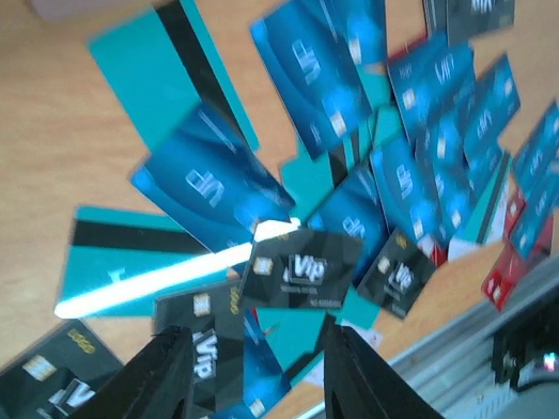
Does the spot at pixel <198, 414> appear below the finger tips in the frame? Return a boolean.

True.

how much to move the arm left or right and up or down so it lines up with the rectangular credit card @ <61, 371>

0.09 m left, 0.09 m down.

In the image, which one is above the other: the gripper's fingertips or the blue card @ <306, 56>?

The blue card @ <306, 56>.

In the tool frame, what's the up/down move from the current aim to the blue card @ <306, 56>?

0.04 m up.

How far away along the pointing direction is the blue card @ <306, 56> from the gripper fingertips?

0.17 m.

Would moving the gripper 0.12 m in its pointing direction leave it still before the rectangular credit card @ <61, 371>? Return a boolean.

False

